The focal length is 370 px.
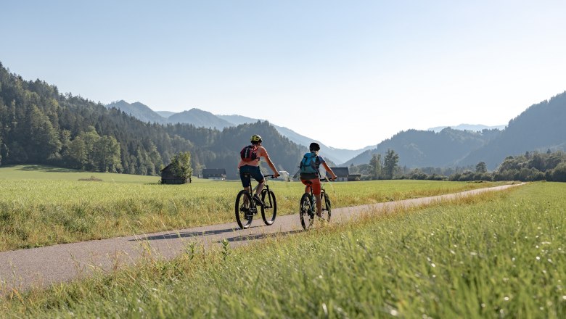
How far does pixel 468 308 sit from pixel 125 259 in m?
6.91

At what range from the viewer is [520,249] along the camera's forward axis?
2.42 meters

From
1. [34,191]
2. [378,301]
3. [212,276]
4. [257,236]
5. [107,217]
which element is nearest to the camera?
[378,301]

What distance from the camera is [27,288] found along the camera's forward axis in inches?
233

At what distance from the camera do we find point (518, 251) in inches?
92.5

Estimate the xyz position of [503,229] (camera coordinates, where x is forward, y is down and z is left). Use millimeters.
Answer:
(3205, 601, -1890)

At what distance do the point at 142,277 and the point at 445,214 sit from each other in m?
5.01

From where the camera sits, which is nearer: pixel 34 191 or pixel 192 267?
pixel 192 267

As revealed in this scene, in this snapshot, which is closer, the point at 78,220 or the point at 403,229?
the point at 403,229

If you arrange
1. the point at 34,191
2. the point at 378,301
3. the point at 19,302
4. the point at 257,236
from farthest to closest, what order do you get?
the point at 34,191 > the point at 257,236 > the point at 19,302 > the point at 378,301

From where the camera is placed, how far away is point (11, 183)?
41.2 meters

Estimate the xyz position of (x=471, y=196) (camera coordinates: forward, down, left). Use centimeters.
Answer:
(1912, 191, -964)

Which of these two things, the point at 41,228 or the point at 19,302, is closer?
the point at 19,302

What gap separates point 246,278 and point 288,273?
22.5 inches

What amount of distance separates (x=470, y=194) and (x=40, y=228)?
66.6 ft

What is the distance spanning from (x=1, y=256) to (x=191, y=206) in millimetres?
8257

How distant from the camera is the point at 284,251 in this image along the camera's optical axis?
16.3ft

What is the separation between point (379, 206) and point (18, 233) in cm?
1269

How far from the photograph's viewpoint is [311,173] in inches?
462

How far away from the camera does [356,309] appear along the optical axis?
6.08 ft

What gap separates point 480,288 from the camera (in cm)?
178

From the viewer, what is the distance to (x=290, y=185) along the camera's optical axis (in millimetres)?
60844

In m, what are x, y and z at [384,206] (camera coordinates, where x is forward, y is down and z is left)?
(12.90, 1.64, -3.50)
